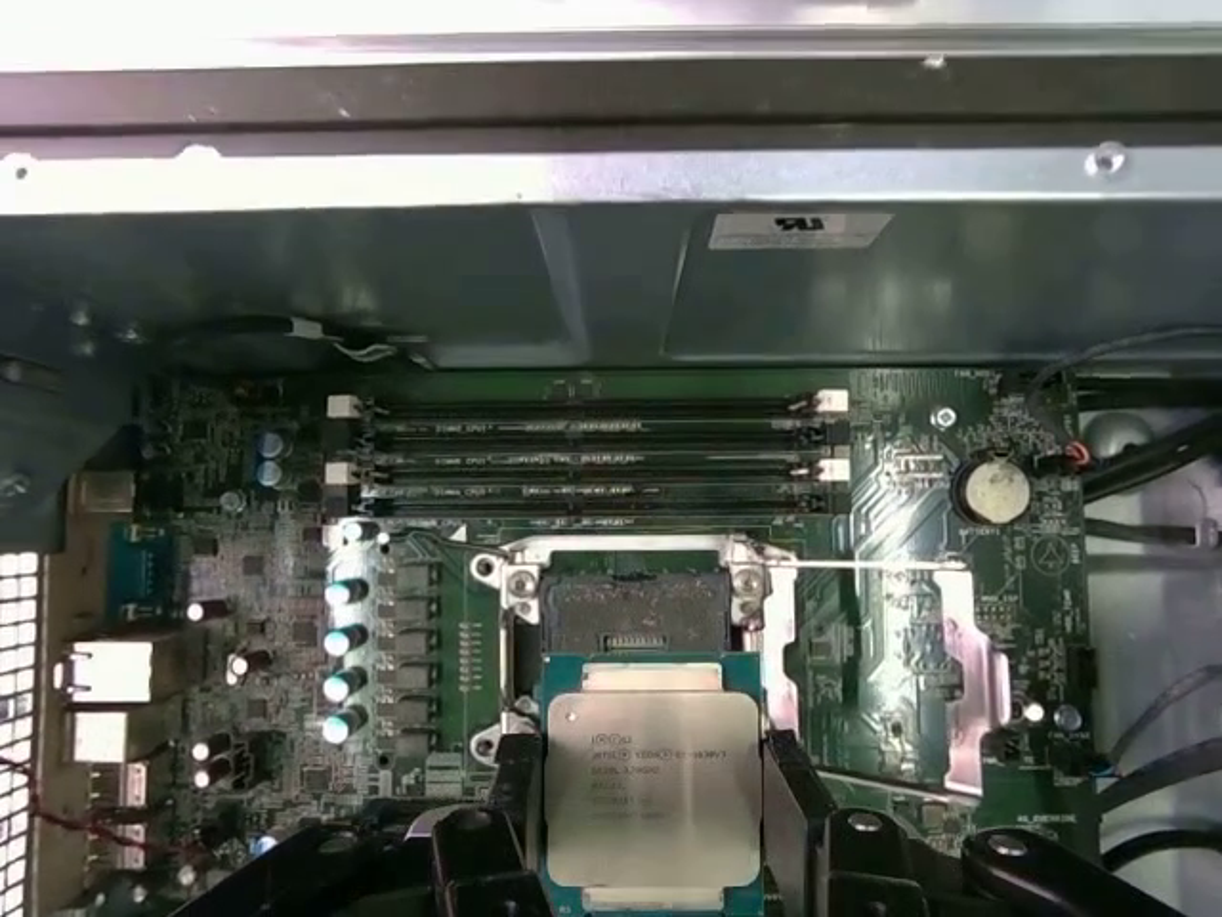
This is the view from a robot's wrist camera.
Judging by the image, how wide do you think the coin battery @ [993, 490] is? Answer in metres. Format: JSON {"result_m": 0.023}
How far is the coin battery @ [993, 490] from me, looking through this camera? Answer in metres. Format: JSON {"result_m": 0.234}
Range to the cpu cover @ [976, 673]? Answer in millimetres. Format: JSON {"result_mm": 189}
